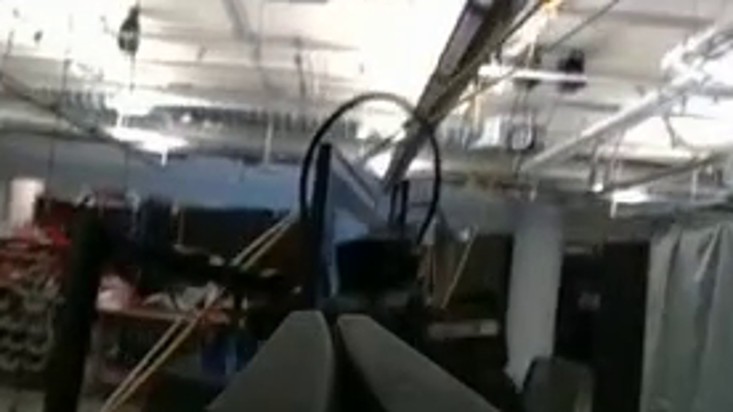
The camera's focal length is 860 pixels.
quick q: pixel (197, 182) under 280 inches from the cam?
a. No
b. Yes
b
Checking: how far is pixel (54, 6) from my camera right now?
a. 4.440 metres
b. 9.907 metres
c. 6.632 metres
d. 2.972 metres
a
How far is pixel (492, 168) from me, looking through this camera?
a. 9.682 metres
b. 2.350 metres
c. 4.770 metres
c
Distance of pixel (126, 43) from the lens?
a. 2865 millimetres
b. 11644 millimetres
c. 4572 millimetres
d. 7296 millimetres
c
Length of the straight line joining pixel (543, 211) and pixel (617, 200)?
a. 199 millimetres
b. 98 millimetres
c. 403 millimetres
c
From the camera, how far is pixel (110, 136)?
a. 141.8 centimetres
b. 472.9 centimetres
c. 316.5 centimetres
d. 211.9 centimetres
b
